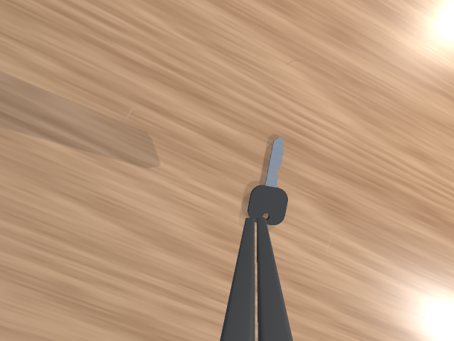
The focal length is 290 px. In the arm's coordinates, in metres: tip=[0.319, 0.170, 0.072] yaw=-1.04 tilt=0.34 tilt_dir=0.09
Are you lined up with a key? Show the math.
Key: at (269, 192)
Spot straight below the gripper: (244, 212)
Offset right in the picture ≈ 0.015 m
Offset up in the picture ≈ 0.012 m
Picture right, in the arm's axes = (cos(yaw), sin(yaw)) = (cos(-1.04), sin(-1.04)) = (0.506, -0.862)
Picture up, in the arm's axes = (-sin(yaw), cos(yaw)) = (0.862, 0.506)
Move = offset right × picture right + offset up × picture up = 0.015 × (0.506, -0.862) + 0.012 × (0.862, 0.506) = (0.018, -0.007) m
New position = tip + move = (0.319, 0.170) + (0.018, -0.007) = (0.337, 0.163) m
Distance to move = √(0.018² + (-0.007)²) = 0.019 m
Lined up (within 0.02 m)? 0.019 < 0.02, so yes
